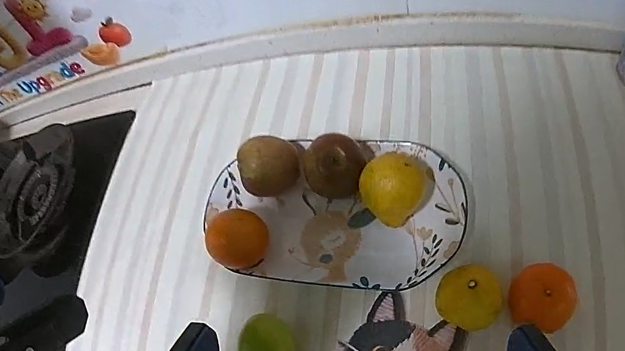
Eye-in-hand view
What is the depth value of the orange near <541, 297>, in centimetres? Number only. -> 31
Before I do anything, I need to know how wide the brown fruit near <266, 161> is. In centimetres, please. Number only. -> 6
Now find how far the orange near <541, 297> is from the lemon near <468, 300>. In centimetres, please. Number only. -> 6
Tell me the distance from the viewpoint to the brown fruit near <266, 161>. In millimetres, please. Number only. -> 396
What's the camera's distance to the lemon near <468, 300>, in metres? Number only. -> 0.31
